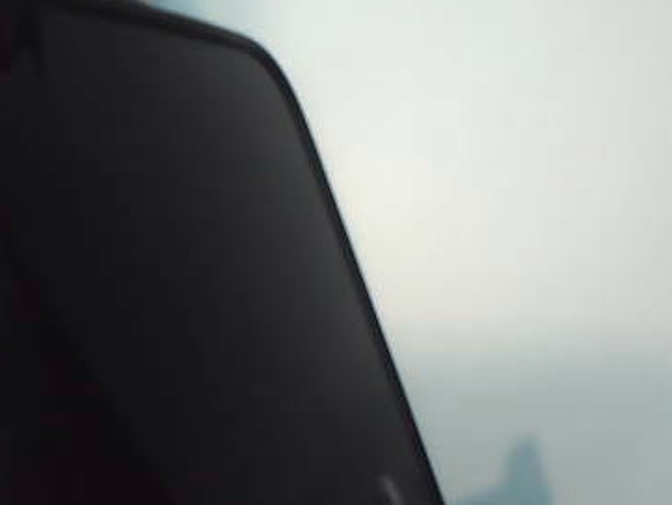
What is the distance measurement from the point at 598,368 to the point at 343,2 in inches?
3.47

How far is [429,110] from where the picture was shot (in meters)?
0.16

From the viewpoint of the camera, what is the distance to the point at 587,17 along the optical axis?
7.20 inches

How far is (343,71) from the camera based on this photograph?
0.486 feet

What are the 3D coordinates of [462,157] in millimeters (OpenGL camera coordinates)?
(24, 18, -159)

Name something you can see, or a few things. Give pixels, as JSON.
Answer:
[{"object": "phone", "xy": [146, 340]}]

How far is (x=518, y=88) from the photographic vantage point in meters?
0.17

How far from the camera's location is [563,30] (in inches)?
7.02

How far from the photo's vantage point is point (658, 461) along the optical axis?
0.575 ft

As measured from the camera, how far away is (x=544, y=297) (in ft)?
0.54

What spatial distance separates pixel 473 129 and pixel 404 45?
0.02m

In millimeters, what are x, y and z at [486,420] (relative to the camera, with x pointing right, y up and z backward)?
(27, -30, -154)

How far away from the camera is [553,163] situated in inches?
6.75

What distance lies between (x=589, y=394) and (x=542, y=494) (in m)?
0.02
